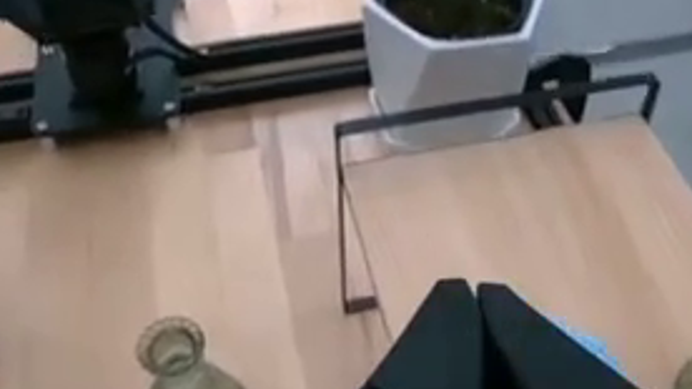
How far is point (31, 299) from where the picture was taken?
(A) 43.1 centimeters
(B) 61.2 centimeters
B
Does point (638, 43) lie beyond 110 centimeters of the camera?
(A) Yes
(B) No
A
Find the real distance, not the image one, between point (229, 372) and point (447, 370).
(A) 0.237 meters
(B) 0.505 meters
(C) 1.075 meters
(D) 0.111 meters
B
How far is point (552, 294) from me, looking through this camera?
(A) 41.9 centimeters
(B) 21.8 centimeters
A
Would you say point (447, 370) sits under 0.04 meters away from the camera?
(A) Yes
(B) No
B
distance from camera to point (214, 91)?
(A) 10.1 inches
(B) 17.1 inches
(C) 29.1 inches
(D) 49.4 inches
C
